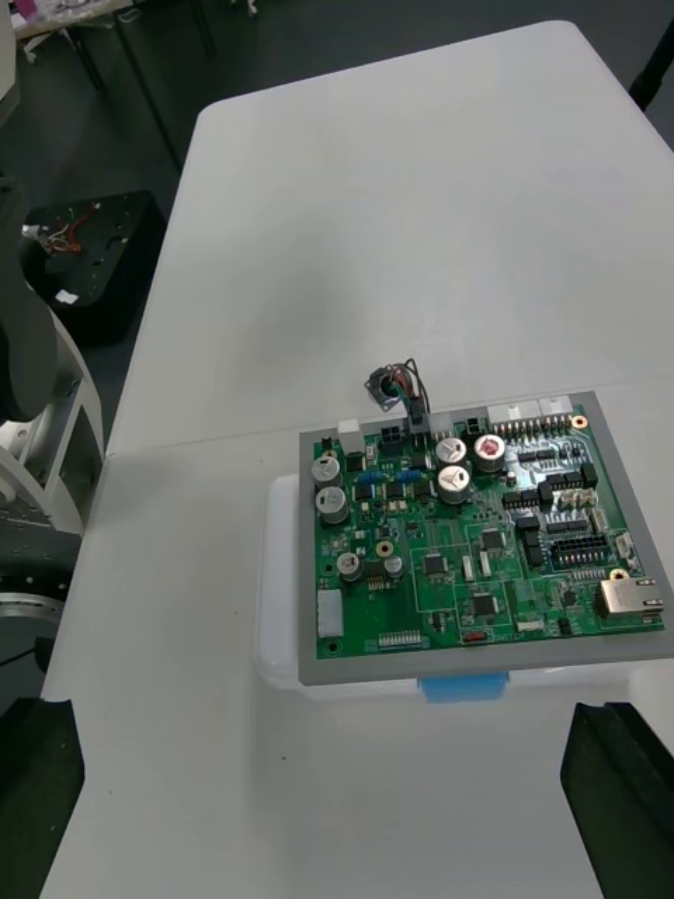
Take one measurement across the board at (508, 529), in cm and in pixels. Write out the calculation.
Physical span ≈ 17.2 cm
Edge pixels: (315, 550), (624, 517)
Span in pixels = √((624 - 315)² + (550 - 517)²) = 311 px
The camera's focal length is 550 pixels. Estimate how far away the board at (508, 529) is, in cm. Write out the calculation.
Distance = focal length × physical span / span in pixels = 550 × 17.2 / 311 = 30.4 cm
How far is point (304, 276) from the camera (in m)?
0.720
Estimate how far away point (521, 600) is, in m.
0.285
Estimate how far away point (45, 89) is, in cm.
379.0
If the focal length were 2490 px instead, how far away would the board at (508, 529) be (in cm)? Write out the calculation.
Distance = focal length × physical span / span in pixels = 2490 × 17.2 / 311 = 137.7 cm
